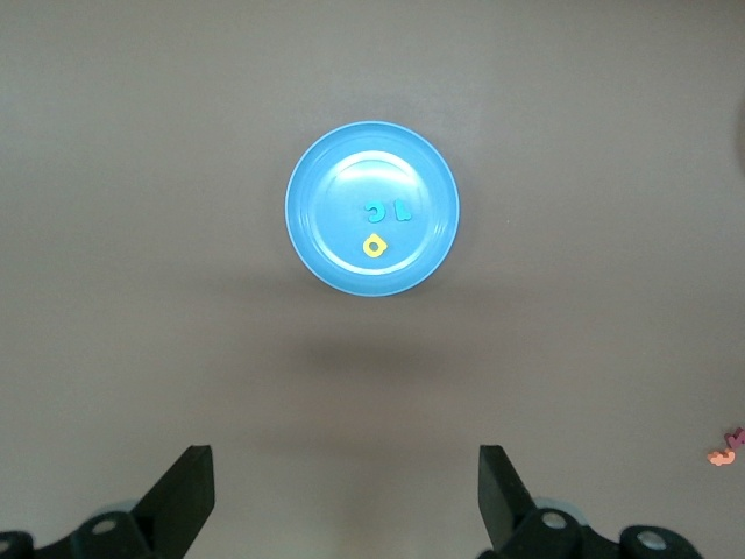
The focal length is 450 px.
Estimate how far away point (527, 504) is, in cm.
11.5
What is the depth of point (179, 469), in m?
0.132
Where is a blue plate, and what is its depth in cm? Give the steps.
Position in the image: (370, 204)
Opposite edges: (333, 130), (411, 286)
Size in the image = √((411 - 333)² + (286 - 130)²) = 174 px
Real size ≈ 19.7 cm
Depth = focal length · real size / size in the image = 450 · 19.7 / 174 = 50.9 cm
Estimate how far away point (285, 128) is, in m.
0.519
